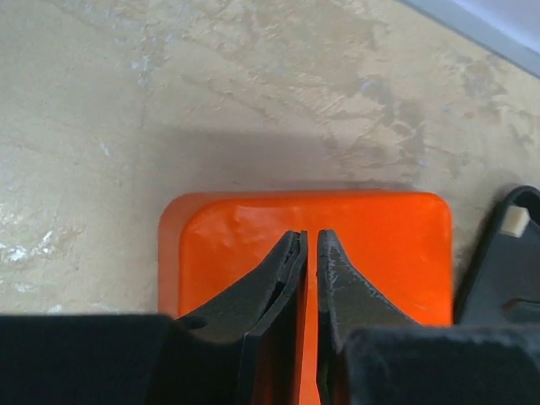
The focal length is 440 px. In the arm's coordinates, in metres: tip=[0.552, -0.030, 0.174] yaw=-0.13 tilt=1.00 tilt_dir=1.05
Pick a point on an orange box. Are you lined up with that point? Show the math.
Orange box: at (222, 228)
Going straight down, the gripper lands at: (232, 224)
Offset right in the picture ≈ -0.005 m
Offset up in the picture ≈ -0.002 m
Picture right, in the arm's axes = (cos(yaw), sin(yaw)) = (cos(-0.13), sin(-0.13)) = (0.992, -0.130)
Picture up, in the arm's axes = (-sin(yaw), cos(yaw)) = (0.130, 0.992)
Move = offset right × picture right + offset up × picture up = -0.005 × (0.992, -0.130) + (-0.002) × (0.130, 0.992) = (-0.005, -0.001) m
New position = tip + move = (0.552, -0.030) + (-0.005, -0.001) = (0.547, -0.031) m
Distance to move = √((-0.005)² + (-0.001)²) = 0.005 m
Lined up (within 0.02 m)? 0.005 < 0.02, so yes
